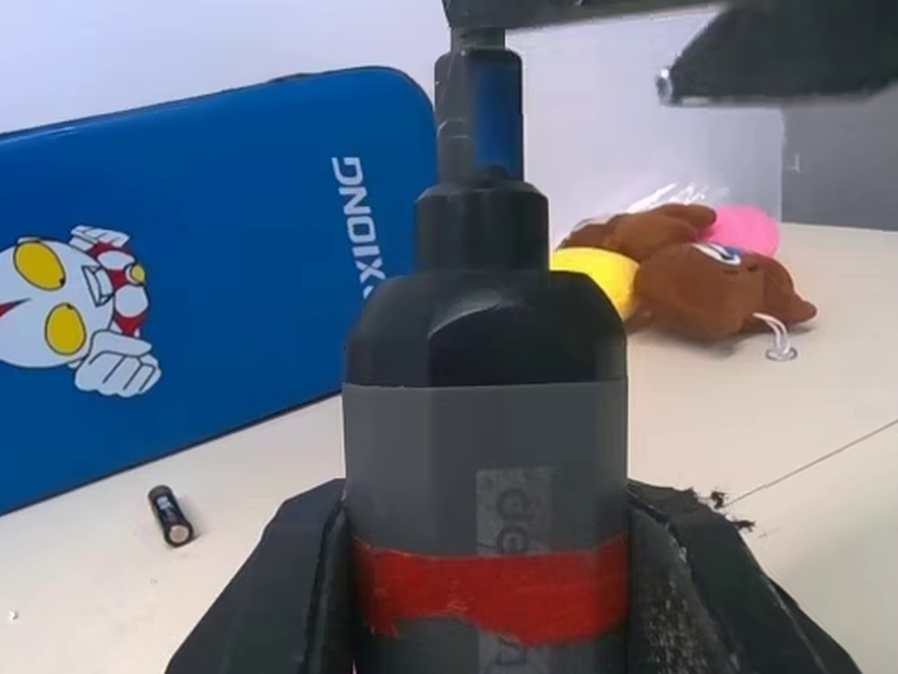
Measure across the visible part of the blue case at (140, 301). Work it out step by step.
Physical size ≈ 18.0 cm
Edges: (104, 119), (171, 451)
Apparent size = √((171 - 104)² + (451 - 119)²) = 339 px
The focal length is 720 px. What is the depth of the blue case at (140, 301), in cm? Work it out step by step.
Distance = focal length · physical size / apparent size = 720 · 18.0 / 339 = 38.2 cm
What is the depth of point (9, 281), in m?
0.354
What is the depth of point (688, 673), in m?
0.069
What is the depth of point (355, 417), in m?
0.084
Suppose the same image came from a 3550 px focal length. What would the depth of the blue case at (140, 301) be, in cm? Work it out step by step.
Distance = focal length · physical size / apparent size = 3550 · 18.0 / 339 = 188.5 cm
